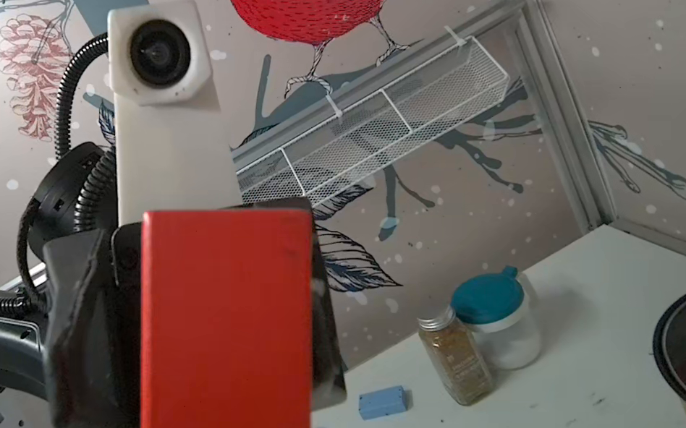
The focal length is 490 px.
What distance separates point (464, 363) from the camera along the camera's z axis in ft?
2.08

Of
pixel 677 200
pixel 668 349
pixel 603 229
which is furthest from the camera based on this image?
pixel 603 229

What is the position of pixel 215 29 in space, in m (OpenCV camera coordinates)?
(-0.184, -0.249, 0.666)

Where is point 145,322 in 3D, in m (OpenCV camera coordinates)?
(-0.037, 0.019, 0.087)

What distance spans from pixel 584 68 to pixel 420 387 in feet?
1.53

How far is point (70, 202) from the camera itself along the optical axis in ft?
0.73

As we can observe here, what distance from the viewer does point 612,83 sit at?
734 millimetres

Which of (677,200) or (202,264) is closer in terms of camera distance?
(202,264)

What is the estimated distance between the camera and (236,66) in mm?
688

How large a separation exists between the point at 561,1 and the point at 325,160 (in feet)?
1.20

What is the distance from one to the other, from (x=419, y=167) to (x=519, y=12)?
244 millimetres

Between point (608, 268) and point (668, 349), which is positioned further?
point (608, 268)

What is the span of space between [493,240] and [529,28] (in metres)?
0.31

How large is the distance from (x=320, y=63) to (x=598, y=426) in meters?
0.51

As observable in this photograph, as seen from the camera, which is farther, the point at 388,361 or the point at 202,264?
the point at 388,361

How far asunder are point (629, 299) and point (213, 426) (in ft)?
2.33

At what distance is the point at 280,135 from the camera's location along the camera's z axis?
2.229ft

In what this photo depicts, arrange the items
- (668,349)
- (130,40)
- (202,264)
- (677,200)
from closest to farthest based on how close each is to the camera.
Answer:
(202,264) < (130,40) < (668,349) < (677,200)

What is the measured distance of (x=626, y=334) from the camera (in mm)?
662

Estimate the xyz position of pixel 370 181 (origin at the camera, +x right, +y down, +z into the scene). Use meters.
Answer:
(0.035, -0.051, 0.797)

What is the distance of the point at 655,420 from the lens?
565mm

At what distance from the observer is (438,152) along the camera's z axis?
815mm

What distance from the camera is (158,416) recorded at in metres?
0.09
